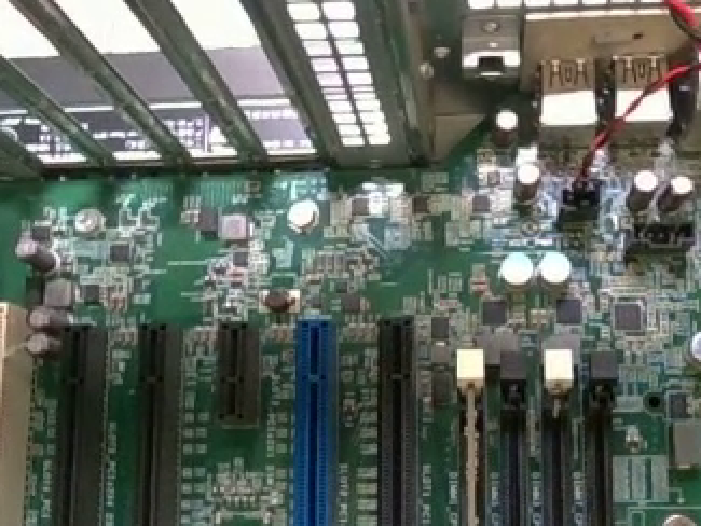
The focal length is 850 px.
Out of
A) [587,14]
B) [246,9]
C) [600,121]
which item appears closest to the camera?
[246,9]

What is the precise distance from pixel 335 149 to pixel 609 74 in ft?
0.234

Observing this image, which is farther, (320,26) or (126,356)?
(126,356)

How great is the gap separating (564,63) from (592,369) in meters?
0.076

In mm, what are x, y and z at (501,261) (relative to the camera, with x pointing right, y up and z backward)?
(39, 0, -218)

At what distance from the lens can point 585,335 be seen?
0.210 metres

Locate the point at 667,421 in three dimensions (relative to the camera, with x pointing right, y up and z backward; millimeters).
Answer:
(78, -39, -200)

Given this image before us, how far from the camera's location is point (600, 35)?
0.200m

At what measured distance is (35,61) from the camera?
10.02 inches

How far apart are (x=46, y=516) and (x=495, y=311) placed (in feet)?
0.415

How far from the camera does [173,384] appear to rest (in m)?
0.220

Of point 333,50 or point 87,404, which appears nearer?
point 333,50

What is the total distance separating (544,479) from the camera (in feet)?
0.655

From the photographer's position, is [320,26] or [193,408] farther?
[193,408]

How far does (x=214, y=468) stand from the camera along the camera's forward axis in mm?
215

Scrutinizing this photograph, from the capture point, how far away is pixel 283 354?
0.221m

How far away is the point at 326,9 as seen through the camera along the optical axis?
0.160m

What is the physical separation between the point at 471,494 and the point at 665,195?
89mm

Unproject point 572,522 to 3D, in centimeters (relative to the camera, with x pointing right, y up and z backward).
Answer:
(5.3, -6.2, -19.6)

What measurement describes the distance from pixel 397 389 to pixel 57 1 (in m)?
0.109

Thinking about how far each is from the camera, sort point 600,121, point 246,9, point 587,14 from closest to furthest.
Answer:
point 246,9
point 587,14
point 600,121

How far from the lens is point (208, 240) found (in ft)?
0.762
